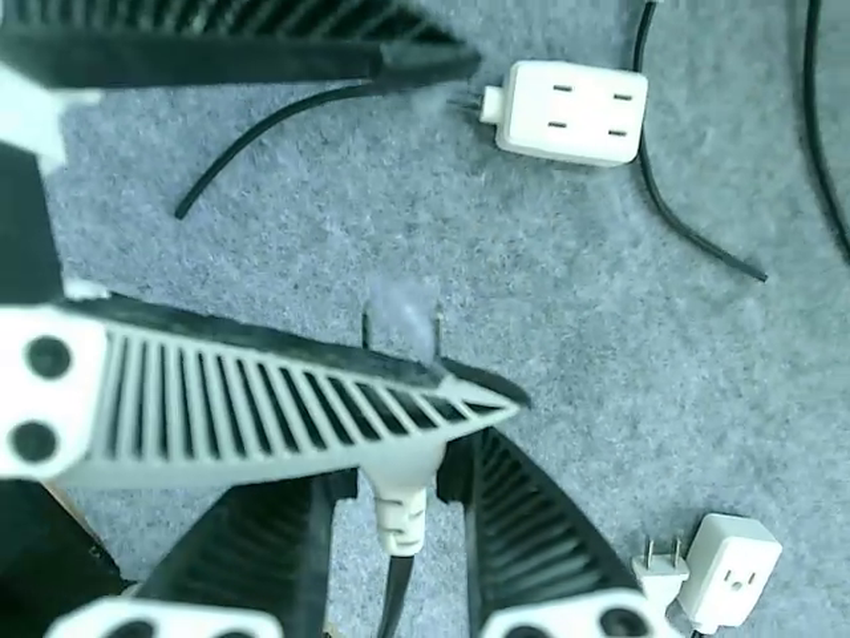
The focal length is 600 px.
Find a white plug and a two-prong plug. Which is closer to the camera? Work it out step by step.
White plug: pixel (562, 112), depth ≈ 20.8 cm
Two-prong plug: pixel (662, 574), depth ≈ 27.1 cm
Compare the depths: 20.8 < 27.1
Closer: white plug
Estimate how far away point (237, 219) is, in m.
0.228
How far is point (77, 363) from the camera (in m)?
0.068
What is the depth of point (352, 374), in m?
0.082
